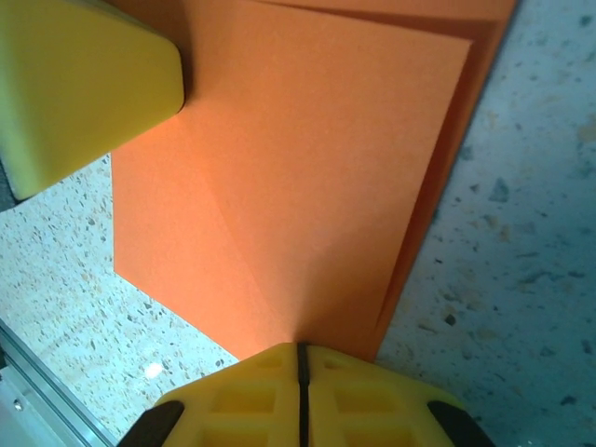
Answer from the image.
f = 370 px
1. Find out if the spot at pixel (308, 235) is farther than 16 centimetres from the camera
No.
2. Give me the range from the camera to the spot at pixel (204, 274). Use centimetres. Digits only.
10.4
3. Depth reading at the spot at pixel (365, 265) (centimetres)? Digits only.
7.3
